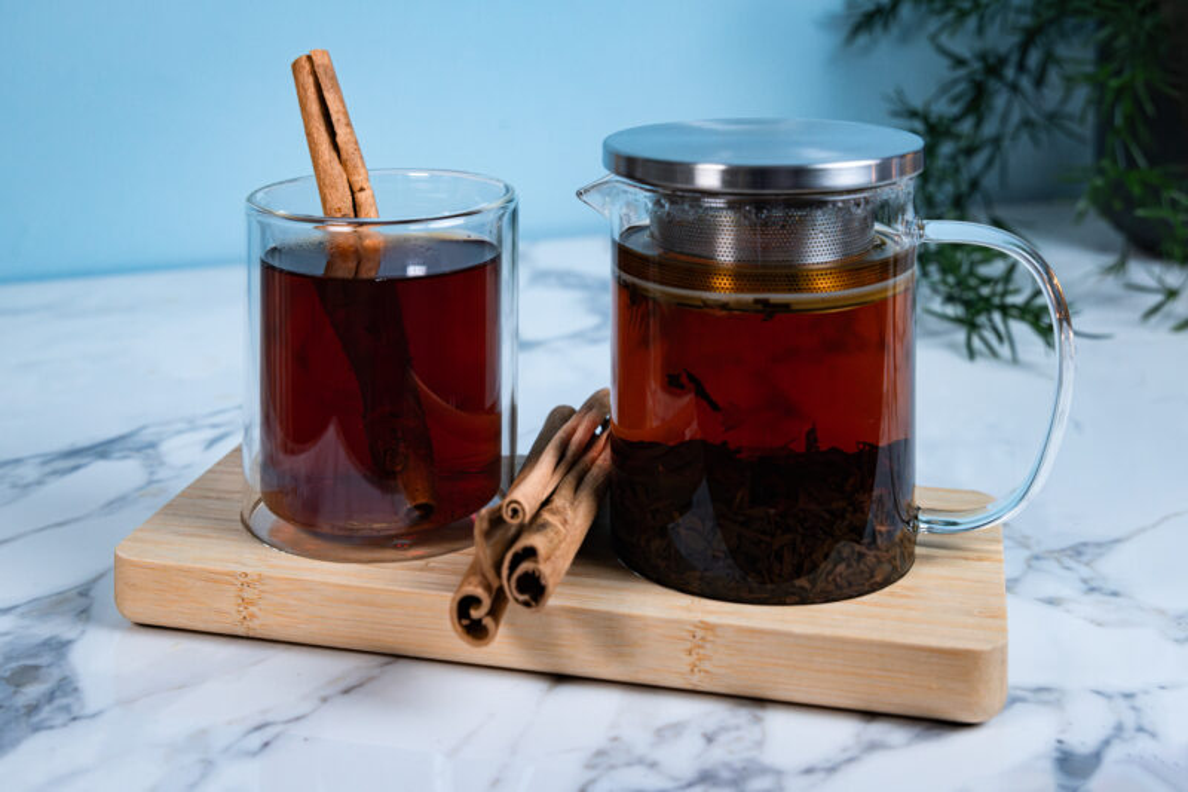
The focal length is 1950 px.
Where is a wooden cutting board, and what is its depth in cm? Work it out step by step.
Position in the image: (591, 614)
Edges: (116, 569), (1000, 651)
Apparent size = sqrt((1000 - 116)**2 + (651 - 569)**2) = 888 px
Real size ~ 25.4 cm
Distance = focal length * real size / apparent size = 1950 * 25.4 / 888 = 55.8 cm
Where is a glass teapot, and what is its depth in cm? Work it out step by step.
Position in the image: (778, 355)
Edges: (761, 119), (796, 601)
Apparent size = sqrt((796 - 761)**2 + (601 - 119)**2) = 483 px
Real size ~ 13.5 cm
Distance = focal length * real size / apparent size = 1950 * 13.5 / 483 = 54.5 cm
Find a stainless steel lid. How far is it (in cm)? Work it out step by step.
Position in the image: (764, 155)
Edges: (603, 155), (921, 155)
Apparent size = 921 - 603 = 318 px
Real size ~ 8.6 cm
Distance = focal length * real size / apparent size = 1950 * 8.6 / 318 = 52.7 cm
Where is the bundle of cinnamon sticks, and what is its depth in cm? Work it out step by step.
Position in the image: (536, 520)
Edges: (468, 642), (608, 393)
Apparent size = sqrt((608 - 468)**2 + (642 - 393)**2) = 286 px
Real size ~ 8.1 cm
Distance = focal length * real size / apparent size = 1950 * 8.1 / 286 = 55.2 cm
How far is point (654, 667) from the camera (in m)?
0.554
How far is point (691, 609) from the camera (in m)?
0.552
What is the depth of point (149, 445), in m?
0.757
